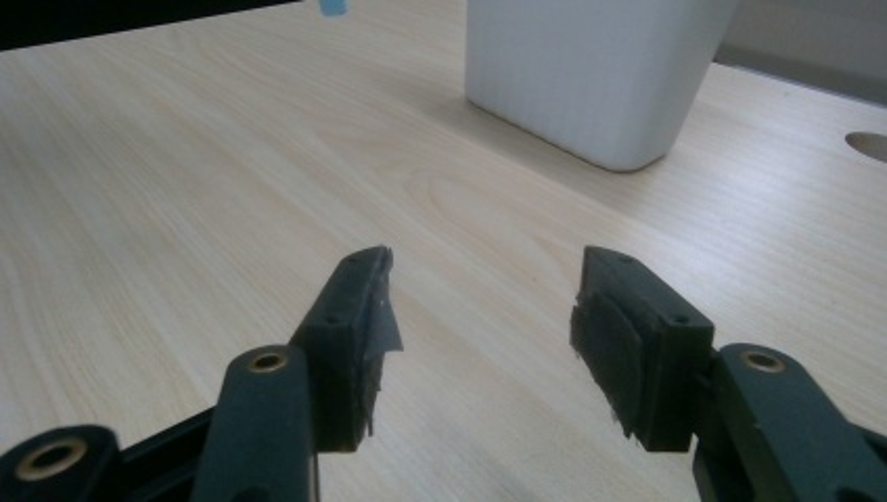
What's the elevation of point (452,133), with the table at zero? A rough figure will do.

About 0 inches.

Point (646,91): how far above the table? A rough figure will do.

About 2 inches.

